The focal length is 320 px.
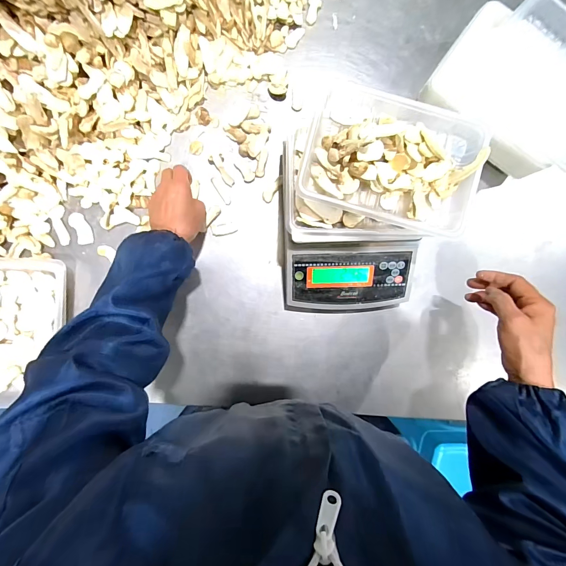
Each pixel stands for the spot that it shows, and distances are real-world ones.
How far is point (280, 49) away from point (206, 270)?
37.2 centimetres

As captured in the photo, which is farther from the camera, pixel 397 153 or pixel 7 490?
pixel 397 153

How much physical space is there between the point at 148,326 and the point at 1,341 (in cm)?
28.3

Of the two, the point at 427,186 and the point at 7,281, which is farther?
the point at 7,281

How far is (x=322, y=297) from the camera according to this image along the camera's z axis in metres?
0.485

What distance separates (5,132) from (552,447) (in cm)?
72.5

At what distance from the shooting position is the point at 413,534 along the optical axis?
0.657 ft

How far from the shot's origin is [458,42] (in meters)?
0.458

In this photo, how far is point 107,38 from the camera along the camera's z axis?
42.2cm

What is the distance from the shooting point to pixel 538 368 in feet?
1.100

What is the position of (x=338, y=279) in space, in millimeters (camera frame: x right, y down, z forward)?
(84, -6, 474)

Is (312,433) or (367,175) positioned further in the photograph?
(367,175)

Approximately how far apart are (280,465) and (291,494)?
2.5 centimetres

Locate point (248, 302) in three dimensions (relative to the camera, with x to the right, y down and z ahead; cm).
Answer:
(-5.6, 3.2, 51.6)

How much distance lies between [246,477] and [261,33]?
57.9 centimetres

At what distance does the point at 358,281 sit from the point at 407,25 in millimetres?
429

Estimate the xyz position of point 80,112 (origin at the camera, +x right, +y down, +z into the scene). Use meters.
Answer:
(-0.280, -0.236, 0.440)

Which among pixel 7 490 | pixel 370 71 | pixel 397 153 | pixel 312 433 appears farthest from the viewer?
pixel 370 71

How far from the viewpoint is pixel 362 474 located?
0.752 feet

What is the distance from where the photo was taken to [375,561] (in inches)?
7.10

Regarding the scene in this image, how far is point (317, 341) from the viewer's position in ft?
1.712

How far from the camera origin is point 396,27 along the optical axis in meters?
0.519

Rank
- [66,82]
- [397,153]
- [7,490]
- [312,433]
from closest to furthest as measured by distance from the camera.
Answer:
1. [7,490]
2. [312,433]
3. [397,153]
4. [66,82]
